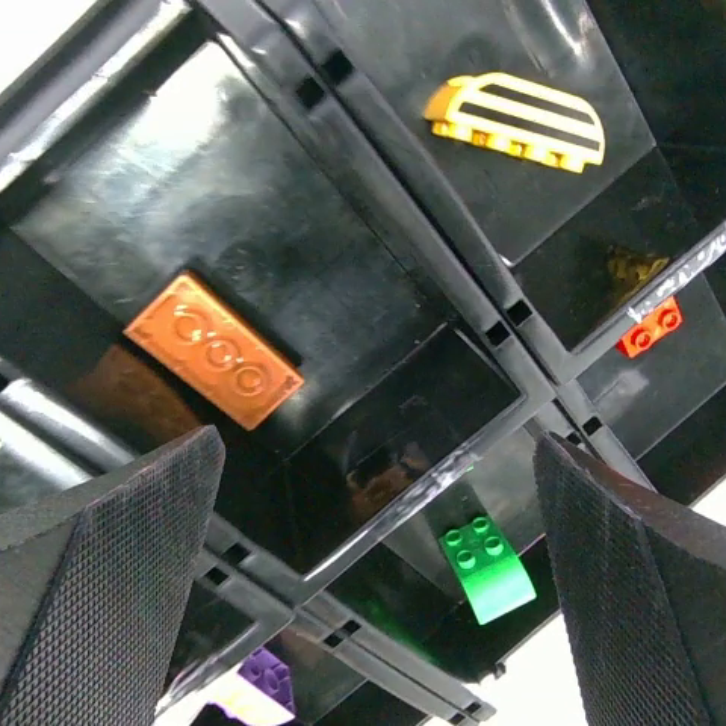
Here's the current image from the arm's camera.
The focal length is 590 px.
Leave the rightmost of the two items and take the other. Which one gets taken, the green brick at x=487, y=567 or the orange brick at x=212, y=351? the orange brick
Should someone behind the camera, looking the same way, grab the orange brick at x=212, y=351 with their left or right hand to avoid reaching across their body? left
